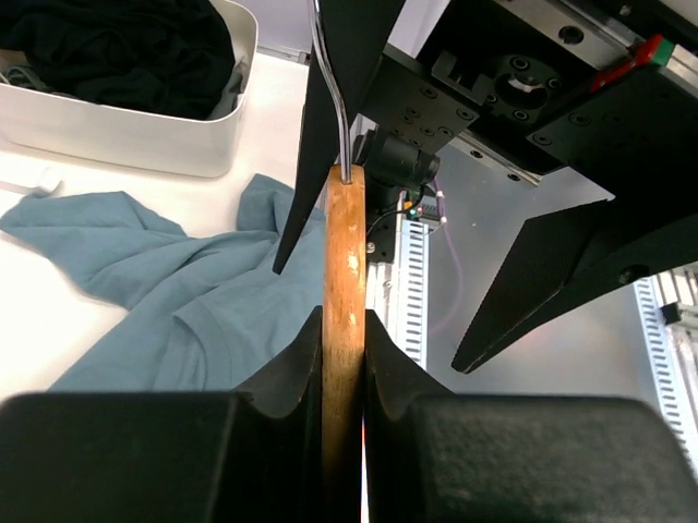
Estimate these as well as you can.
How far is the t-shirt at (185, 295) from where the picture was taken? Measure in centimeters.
Close to 39.7 centimeters.
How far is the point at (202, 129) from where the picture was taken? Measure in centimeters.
Close to 44.1 centimeters.
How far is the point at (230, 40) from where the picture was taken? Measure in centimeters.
Close to 53.0 centimeters.
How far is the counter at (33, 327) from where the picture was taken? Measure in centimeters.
Close to 41.9 centimeters.
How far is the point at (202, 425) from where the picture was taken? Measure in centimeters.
Close to 3.2 centimeters.
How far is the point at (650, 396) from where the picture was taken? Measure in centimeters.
Close to 56.2 centimeters.
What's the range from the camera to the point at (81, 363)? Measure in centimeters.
About 39.3 centimeters.
